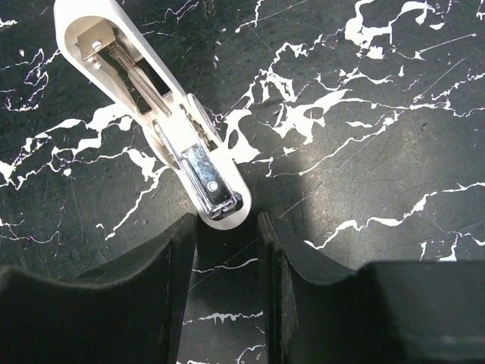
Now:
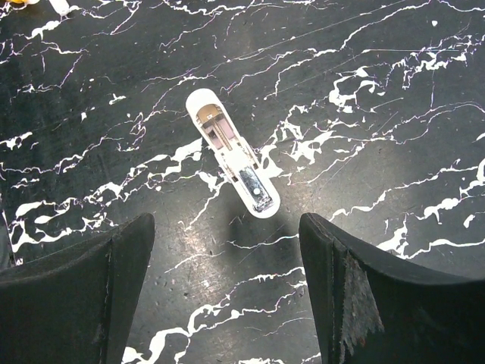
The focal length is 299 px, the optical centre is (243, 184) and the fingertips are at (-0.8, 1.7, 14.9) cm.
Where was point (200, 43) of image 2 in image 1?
out of view
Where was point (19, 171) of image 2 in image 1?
out of view
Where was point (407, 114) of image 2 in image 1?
[479, 63]
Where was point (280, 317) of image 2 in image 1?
out of view
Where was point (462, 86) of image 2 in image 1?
out of view
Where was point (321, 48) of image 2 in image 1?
out of view
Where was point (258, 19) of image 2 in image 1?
out of view
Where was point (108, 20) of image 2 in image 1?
out of view
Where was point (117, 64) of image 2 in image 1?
out of view
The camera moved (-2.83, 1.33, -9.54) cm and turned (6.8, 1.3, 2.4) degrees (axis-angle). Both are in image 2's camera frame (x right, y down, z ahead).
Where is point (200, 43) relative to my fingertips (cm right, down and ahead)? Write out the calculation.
In image 1: out of view, so can't triangulate
Estimated depth ≈ 26.6 cm
Right of the camera ≈ -3.8 cm
Down from the camera ≈ -12.7 cm
From the fingertips = (right, down, depth) - fingertips = (-3.8, -12.7, 26.6) - (-0.8, 1.7, 14.9) = (-3.0, -14.4, 11.7) cm
If I closed now, would that point be between the fingertips? no
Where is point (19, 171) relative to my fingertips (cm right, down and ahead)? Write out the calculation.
In image 1: out of view, so can't triangulate
Estimated depth ≈ 27.1 cm
Right of the camera ≈ -20.6 cm
Down from the camera ≈ -1.3 cm
From the fingertips = (right, down, depth) - fingertips = (-20.6, -1.3, 27.1) - (-0.8, 1.7, 14.9) = (-19.8, -3.0, 12.2) cm
If I closed now, would that point be between the fingertips? no
